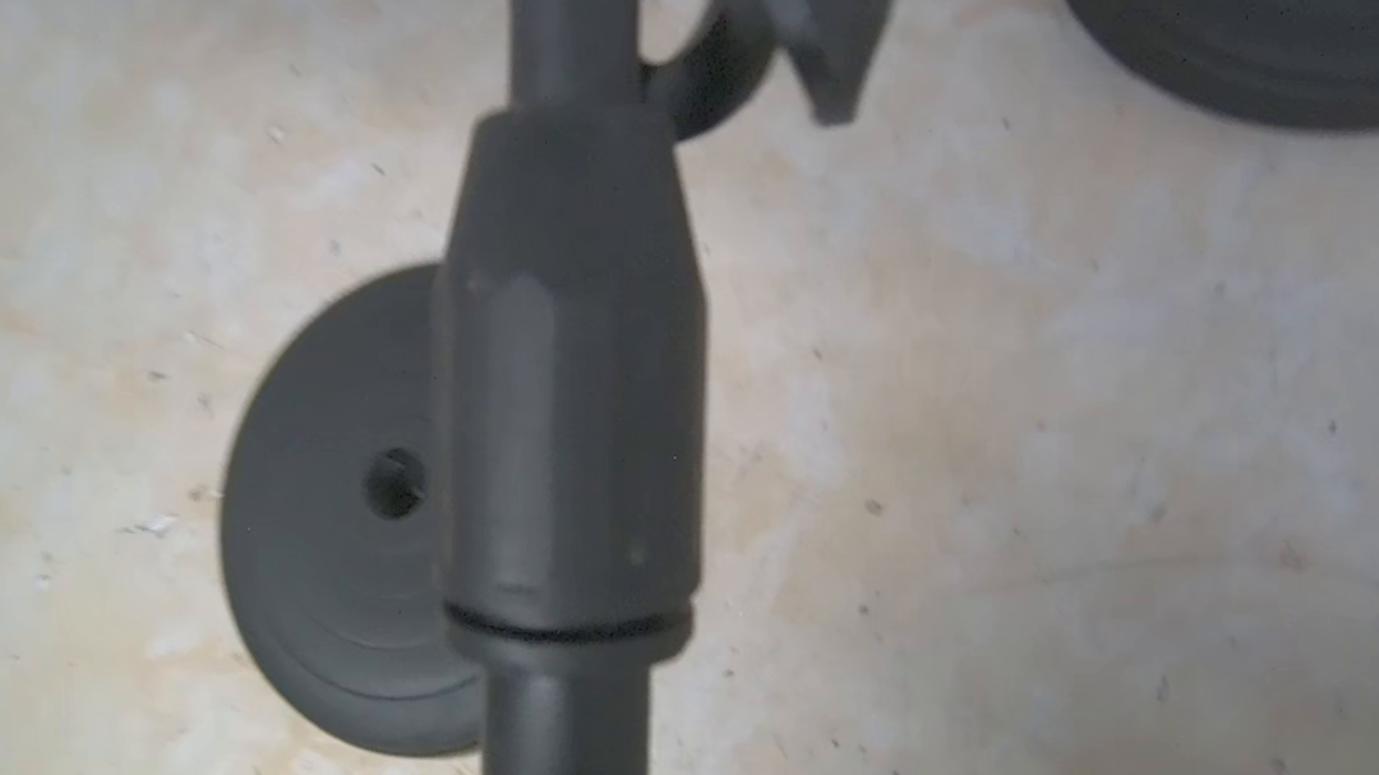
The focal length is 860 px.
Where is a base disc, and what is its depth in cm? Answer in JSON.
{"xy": [332, 516], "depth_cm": 20.6}
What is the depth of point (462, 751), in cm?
19.3
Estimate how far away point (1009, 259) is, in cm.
18.7
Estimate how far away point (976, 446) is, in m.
0.18
